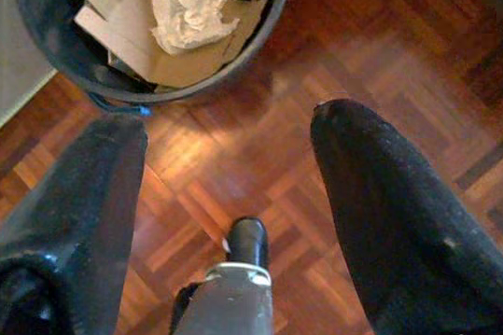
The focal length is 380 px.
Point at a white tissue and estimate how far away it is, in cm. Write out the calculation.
Position in the image: (188, 13)
Opposite edges: (152, 30), (223, 3)
Apparent size = √((223 − 152)² + (30 − 3)²) = 76 px
Actual size ≈ 10.5 cm
Distance from the camera = focal length × actual size ÷ apparent size = 380 × 10.5 ÷ 76 = 52.5 cm
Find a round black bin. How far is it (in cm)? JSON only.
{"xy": [69, 55], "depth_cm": 47.4}
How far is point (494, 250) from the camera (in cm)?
5.7
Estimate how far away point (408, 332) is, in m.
0.064
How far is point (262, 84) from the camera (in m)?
0.661
